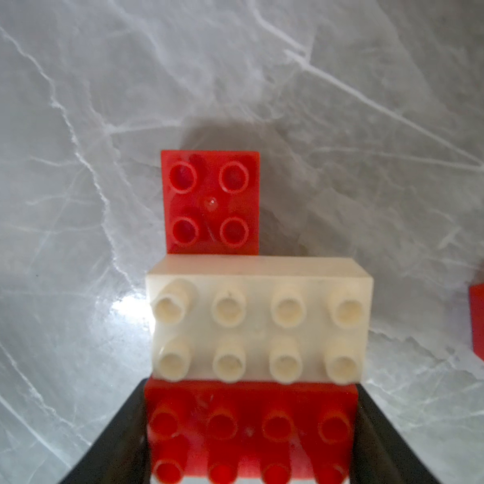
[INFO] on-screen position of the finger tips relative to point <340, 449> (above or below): above
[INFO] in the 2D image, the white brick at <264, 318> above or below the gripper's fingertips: above
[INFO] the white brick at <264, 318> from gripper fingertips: 3 cm
